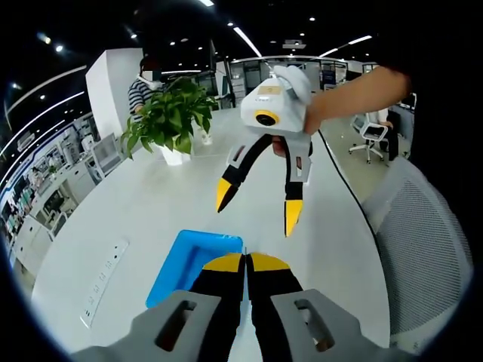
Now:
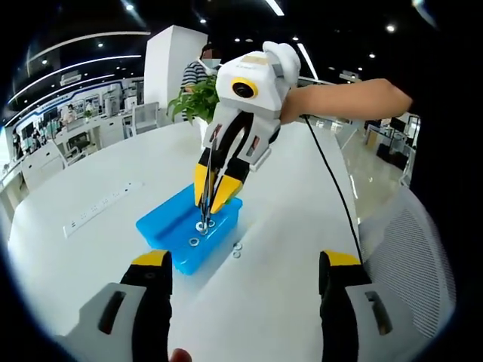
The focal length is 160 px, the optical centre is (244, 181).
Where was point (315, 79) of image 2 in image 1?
[259, 57]
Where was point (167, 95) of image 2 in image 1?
[119, 123]
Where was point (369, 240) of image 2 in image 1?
[378, 218]
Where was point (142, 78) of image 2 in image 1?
[91, 113]
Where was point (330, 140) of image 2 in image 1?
hidden
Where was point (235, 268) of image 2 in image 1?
hidden
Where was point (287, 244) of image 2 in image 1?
[303, 259]
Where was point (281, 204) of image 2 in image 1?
[279, 214]
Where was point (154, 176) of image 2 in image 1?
[136, 227]
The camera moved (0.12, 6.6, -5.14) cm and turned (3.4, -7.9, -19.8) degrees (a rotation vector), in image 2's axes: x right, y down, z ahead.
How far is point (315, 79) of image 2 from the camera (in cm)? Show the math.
Same point in image 1: (259, 57)
Lens distortion: too large to triangulate
Depth ≈ 437.9 cm
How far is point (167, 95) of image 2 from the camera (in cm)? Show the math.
Same point in image 1: (119, 123)
Lens distortion: too large to triangulate
Depth ≈ 243.4 cm
